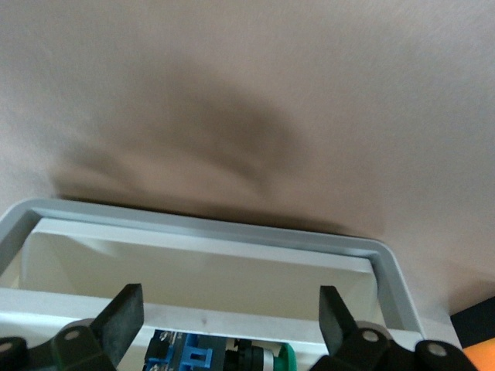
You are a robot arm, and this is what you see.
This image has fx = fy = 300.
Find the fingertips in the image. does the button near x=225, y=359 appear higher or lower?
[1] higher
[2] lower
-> [2] lower
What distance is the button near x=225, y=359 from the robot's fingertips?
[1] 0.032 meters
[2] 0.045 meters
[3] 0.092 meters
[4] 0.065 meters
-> [1] 0.032 meters
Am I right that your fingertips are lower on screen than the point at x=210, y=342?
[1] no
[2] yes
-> [1] no
